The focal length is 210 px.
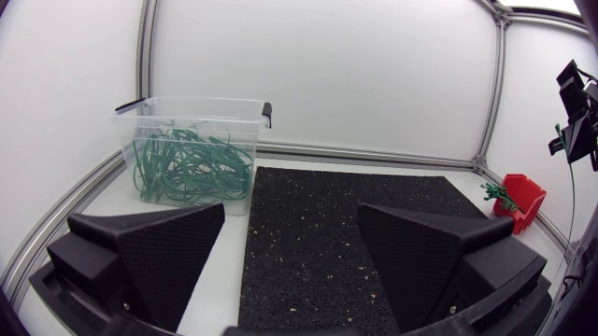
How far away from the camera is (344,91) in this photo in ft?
1.928

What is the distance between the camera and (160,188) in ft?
1.067

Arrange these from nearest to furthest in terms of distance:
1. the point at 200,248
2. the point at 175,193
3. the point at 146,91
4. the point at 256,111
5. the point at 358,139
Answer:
1. the point at 200,248
2. the point at 175,193
3. the point at 256,111
4. the point at 146,91
5. the point at 358,139

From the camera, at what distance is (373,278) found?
0.784 feet

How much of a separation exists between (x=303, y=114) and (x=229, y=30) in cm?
32.4

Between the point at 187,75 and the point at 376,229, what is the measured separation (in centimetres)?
61.9

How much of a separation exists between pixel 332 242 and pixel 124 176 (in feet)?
1.578

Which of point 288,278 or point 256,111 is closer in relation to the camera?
point 288,278

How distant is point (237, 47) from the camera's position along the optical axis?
0.518 meters

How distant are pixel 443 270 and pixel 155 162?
373 mm

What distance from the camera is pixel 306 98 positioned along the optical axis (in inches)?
23.19

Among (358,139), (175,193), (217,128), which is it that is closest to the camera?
(217,128)

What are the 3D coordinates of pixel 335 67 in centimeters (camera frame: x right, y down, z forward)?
(12.9, -24.0, 55.7)

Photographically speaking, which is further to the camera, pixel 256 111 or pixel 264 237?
pixel 256 111

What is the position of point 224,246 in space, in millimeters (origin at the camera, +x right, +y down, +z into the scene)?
(-98, 141, 283)

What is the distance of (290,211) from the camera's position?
1.212 feet

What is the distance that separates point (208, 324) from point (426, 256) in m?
0.238

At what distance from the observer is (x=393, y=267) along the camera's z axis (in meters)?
0.063

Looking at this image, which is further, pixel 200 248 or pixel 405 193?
pixel 405 193

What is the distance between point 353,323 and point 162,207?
0.362 m

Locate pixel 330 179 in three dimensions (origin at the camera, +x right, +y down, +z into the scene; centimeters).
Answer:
(9.6, 6.5, 49.8)

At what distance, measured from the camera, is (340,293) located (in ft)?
0.713

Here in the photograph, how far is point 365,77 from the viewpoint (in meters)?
0.573
